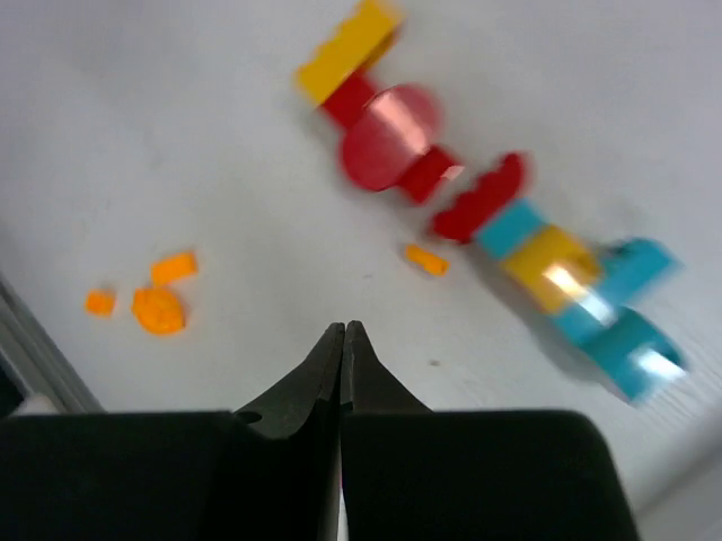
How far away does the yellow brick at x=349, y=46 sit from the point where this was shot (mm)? 221 mm.
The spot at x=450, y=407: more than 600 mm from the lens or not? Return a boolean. False
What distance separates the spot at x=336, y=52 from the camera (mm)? 222 mm.
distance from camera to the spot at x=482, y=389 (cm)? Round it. 27 cm.
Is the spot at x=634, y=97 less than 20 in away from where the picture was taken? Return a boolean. True
